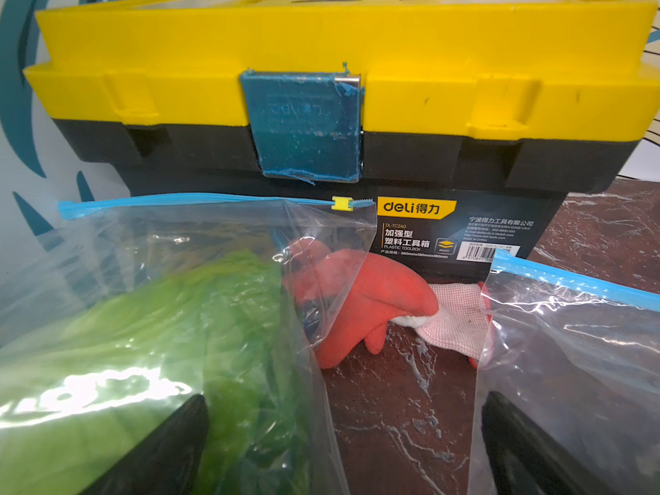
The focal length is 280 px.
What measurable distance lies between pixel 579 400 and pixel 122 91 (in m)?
0.336

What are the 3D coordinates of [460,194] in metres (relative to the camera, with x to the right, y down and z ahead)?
(0.086, -0.033, 0.178)

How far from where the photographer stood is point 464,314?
0.680 feet

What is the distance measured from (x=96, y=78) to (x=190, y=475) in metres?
0.200

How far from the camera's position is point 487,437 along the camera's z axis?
0.089 m

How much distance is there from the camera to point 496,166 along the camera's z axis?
0.513 feet

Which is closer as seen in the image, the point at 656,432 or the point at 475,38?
the point at 475,38

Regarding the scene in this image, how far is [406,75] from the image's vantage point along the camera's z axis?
13.5 cm

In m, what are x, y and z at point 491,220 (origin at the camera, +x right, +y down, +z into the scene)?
(0.114, -0.018, 0.188)

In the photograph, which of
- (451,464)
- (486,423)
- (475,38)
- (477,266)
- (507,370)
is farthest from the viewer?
(477,266)

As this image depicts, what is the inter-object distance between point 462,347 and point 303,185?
15.1 cm

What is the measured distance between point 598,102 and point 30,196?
1.220 feet

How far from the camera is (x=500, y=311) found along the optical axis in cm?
20.7

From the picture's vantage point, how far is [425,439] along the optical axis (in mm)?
164

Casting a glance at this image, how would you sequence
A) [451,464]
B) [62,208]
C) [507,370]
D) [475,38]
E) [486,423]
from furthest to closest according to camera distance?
[62,208], [507,370], [451,464], [475,38], [486,423]

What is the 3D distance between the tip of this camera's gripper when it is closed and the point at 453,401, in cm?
12.0

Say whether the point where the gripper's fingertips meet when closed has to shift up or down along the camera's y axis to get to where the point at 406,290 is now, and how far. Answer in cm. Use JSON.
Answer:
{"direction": "up", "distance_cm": 2.2}

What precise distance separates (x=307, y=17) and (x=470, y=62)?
0.276 feet

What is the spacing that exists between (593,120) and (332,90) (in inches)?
5.04

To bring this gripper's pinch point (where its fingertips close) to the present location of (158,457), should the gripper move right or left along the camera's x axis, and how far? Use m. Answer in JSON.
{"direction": "left", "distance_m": 0.049}

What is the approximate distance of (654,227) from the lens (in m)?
0.273

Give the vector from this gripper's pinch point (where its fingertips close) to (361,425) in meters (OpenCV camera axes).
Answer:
(0.014, 0.054, 0.077)

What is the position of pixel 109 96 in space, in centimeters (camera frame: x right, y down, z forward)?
(-13.0, -8.4, 17.2)

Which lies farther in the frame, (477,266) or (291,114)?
(477,266)

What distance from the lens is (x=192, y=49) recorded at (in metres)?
0.156

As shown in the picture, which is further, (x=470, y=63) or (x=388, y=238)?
(x=388, y=238)

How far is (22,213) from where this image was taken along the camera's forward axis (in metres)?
0.223
